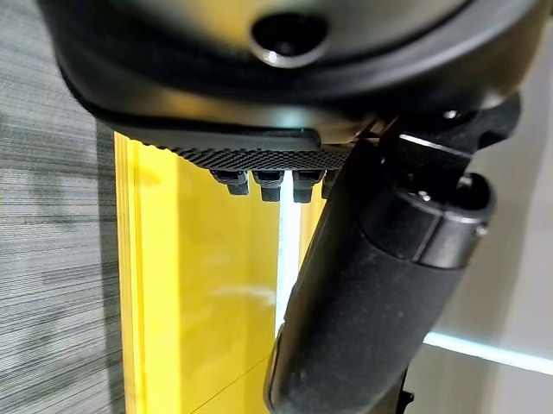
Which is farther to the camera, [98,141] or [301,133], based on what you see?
[98,141]

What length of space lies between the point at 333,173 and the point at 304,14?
3.41 inches

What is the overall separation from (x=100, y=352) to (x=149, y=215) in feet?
1.33

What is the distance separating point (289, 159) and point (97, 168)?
0.67m

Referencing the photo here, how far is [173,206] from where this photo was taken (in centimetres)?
51.3

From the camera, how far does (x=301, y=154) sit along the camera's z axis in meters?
0.09

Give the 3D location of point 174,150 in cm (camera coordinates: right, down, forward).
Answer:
(-3.4, -2.0, 7.9)

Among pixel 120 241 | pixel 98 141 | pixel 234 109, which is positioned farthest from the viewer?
pixel 98 141

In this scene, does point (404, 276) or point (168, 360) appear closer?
point (404, 276)

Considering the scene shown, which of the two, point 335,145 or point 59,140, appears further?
point 59,140

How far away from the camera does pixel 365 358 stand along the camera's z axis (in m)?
0.08

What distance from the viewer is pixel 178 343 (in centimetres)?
55.8

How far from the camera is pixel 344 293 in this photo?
70mm

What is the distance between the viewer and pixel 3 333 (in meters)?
0.48

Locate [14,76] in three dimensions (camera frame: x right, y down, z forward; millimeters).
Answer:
(-496, -256, 463)

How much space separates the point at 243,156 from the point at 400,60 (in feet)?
0.18

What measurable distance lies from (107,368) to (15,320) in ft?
0.79

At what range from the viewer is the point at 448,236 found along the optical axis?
5.7cm

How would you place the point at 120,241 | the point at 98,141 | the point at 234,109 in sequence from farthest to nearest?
the point at 98,141, the point at 120,241, the point at 234,109

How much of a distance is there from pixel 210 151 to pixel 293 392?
0.284 feet

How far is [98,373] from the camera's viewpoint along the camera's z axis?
623mm

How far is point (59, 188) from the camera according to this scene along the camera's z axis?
53.8 cm

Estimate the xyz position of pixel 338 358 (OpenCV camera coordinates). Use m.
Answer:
(0.015, 0.043, 0.079)
